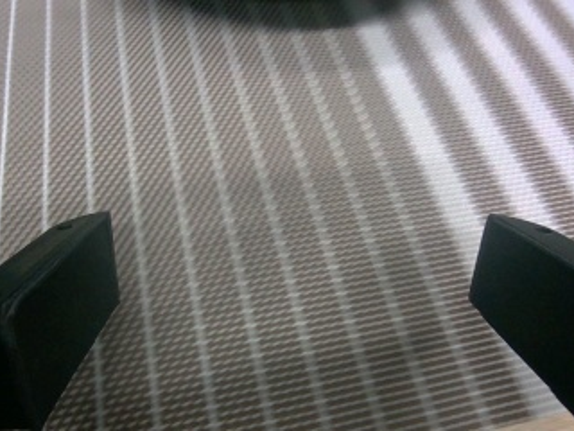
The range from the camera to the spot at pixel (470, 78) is 15.9cm.
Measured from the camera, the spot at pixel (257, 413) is 9.9cm away.
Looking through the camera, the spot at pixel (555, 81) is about 16.2cm away.
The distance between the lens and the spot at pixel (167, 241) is 11.6cm.
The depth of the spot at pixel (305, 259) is 11.9cm.
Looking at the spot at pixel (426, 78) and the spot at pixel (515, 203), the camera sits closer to the spot at pixel (515, 203).
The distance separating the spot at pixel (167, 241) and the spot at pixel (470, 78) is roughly 13.2cm.
